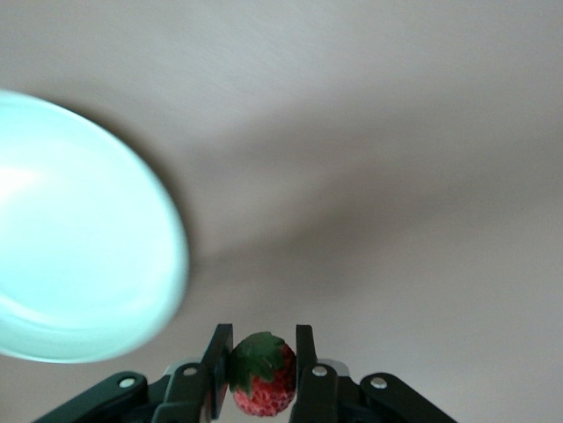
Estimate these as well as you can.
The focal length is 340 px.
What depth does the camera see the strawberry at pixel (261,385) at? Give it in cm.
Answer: The depth is 13.2cm.
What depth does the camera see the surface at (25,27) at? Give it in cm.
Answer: The depth is 21.1cm.
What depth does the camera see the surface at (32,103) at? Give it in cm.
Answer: The depth is 20.4cm.
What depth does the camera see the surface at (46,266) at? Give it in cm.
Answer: The depth is 25.9cm.
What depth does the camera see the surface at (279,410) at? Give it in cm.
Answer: The depth is 13.6cm.
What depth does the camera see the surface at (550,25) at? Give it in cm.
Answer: The depth is 21.3cm.
